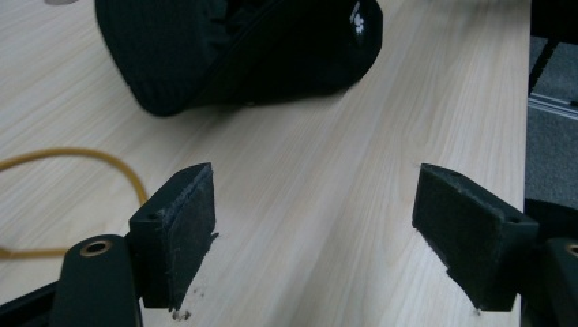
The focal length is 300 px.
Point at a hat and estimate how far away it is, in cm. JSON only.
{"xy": [162, 49], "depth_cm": 20.3}
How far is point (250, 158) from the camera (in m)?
0.21
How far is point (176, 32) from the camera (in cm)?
20.9
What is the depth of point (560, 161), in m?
0.96
